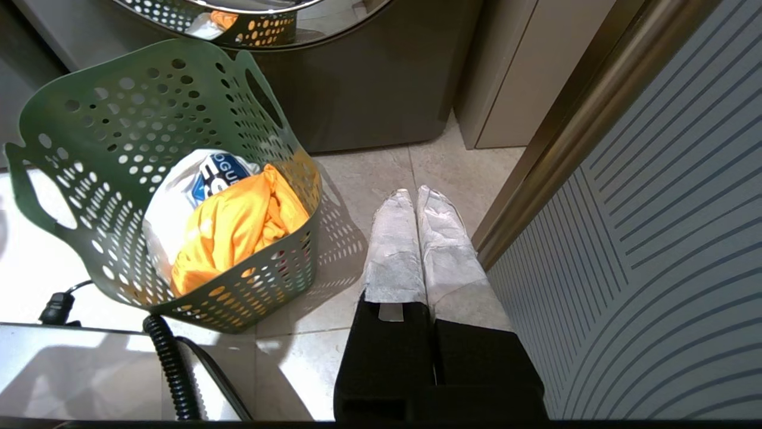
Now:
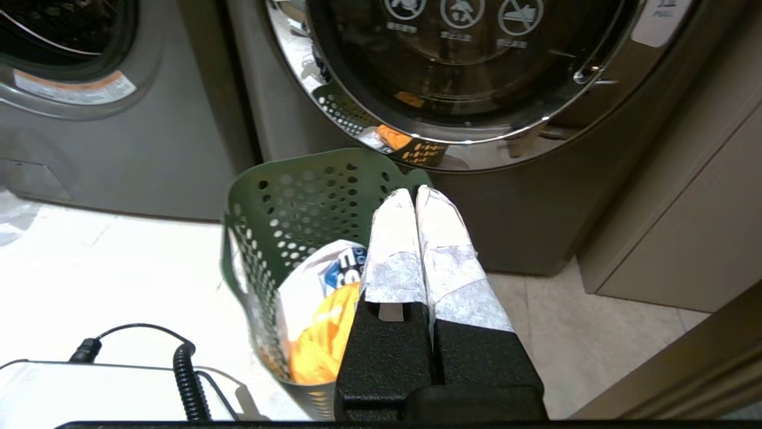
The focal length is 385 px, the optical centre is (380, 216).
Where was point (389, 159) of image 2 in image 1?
[215, 46]
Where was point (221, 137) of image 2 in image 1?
[1, 56]
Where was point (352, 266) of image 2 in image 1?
[216, 174]
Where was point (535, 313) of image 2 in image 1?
[421, 179]
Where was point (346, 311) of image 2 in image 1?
[217, 223]
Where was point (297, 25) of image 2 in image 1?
out of view
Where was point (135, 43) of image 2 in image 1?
out of view
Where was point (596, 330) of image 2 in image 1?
[478, 182]
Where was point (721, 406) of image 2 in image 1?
[519, 217]
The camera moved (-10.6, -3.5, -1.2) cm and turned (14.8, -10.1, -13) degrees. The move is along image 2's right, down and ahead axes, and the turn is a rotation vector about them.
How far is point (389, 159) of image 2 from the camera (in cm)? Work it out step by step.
Match in image 1: (215, 46)
Lens distortion: small
Corrected for the turn = (215, 46) rotated by (-14.8, 10.1, 13) degrees = (326, 139)
Shift in x = 326 - 389 = -63 px
Pixels from centre = 326 - 380 = -54 px
Depth = (focal length * move right - pixels from centre * move ahead) / shift = (385 * (-10.6) - (-54) * (-1.2)) / (-63) = (-4081 - 64.8) / (-63) = -4145.8 / (-63) = 65.8 cm
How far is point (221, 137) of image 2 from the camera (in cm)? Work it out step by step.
Match in image 1: (1, 56)
Lens distortion: small
Corrected for the turn = (1, 56) rotated by (-14.8, 10.1, 13) degrees = (164, 119)
Shift in x = 164 - 221 = -57 px
Pixels from centre = 164 - 380 = -216 px
Depth = (focal length * move right - pixels from centre * move ahead) / shift = (385 * (-10.6) - (-216) * (-1.2)) / (-57) = (-4081 - 259.2) / (-57) = -4340.2 / (-57) = 76.1 cm
